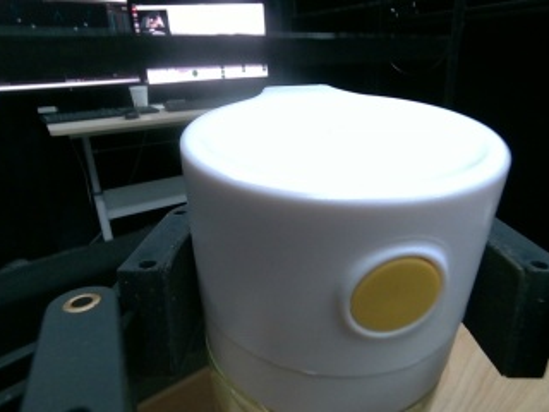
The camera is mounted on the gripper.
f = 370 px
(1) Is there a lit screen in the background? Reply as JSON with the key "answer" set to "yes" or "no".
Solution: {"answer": "yes"}
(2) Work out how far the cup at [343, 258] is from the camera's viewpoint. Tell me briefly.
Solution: Looking through the camera, the cup at [343, 258] is about 5.1 cm away.
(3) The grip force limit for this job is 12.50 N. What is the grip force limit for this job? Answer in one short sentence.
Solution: The grip force limit is 12.50 N.
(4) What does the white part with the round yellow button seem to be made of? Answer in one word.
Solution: Plastic
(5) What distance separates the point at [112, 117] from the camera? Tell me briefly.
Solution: The depth of the point at [112, 117] is 152.7 cm.
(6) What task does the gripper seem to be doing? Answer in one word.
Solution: Grasping
